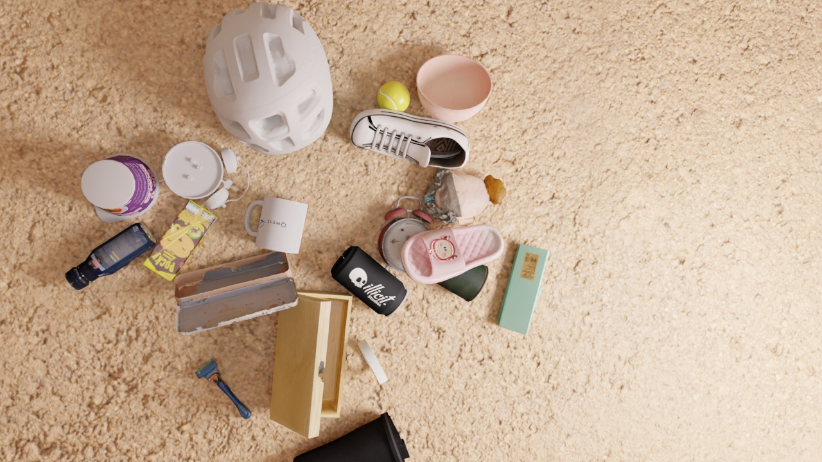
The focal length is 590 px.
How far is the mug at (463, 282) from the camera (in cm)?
122.5
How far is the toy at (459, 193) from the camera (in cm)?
121.5
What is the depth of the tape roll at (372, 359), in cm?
117.9
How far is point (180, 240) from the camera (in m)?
1.102
